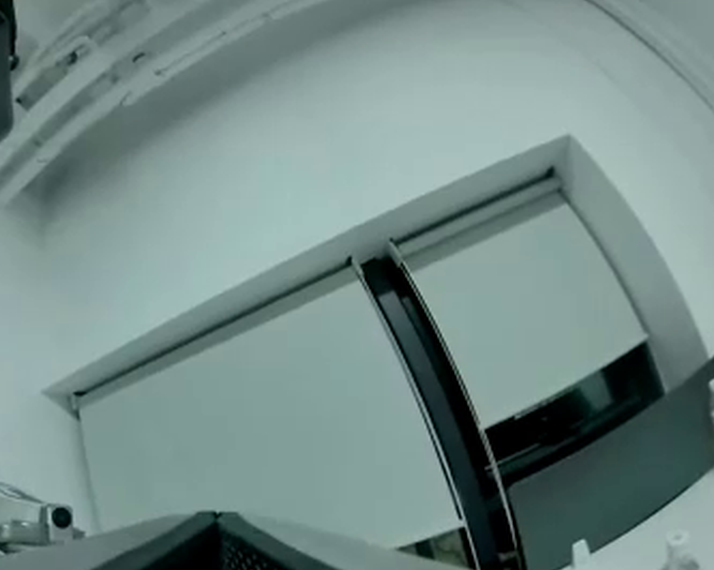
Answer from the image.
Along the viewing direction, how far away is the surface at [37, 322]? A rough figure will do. 37 inches or so.
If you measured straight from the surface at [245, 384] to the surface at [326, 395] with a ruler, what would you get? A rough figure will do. It comes to 10 inches.
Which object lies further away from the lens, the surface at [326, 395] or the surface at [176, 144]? The surface at [176, 144] lies farther out.
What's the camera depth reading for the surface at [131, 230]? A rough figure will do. Somewhere near 42 inches.
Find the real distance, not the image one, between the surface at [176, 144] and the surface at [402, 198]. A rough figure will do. roughly 38 inches
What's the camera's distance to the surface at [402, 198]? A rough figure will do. The depth is 39 inches.
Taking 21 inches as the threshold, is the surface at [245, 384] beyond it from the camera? Yes
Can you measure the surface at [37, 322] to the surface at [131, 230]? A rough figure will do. approx 24 inches
